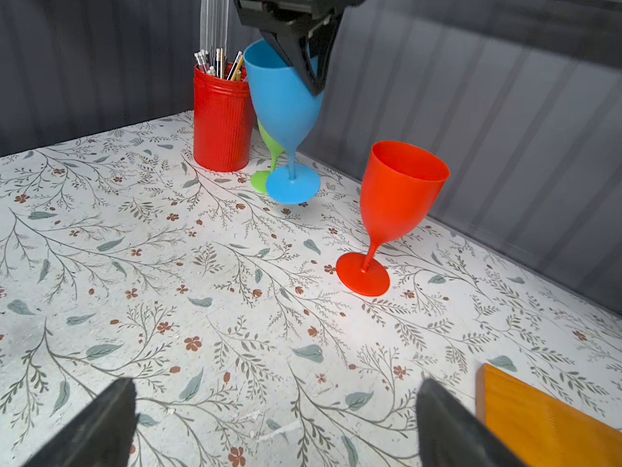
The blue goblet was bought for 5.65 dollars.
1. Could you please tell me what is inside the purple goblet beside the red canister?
There is no purple goblet; the one beside the red canister is blue, with a green one partly hidden behind it.
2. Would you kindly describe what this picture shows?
A dark gripper is at a blue plastic goblet on a table with a floral-patterned surface, with other goblets, a container of pens or similar sticks, and the corner of an orange-brown flat object nearby.
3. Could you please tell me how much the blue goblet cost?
5.65 dollars
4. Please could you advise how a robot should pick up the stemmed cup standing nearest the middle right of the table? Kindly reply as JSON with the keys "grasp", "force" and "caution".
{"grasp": "close the fingers around the stem or gently on the bowl", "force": "light", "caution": "keep it upright and avoid tipping it over"}
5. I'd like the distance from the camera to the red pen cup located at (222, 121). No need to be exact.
51 cm
